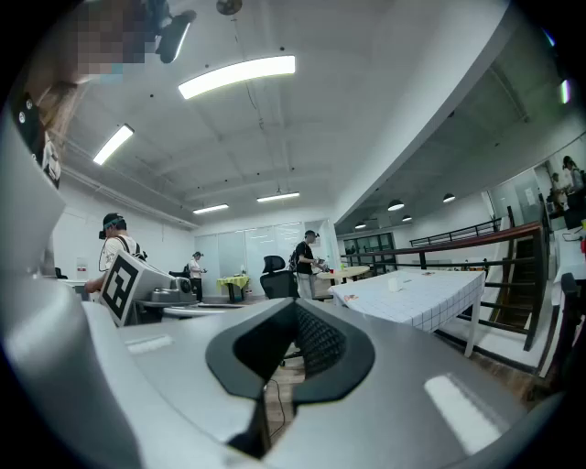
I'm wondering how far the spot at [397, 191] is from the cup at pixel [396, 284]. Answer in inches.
226.0 inches
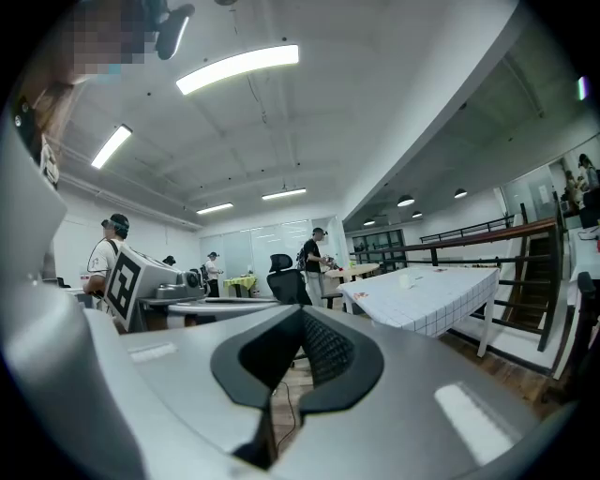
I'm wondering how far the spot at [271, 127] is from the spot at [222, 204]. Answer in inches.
94.3 inches
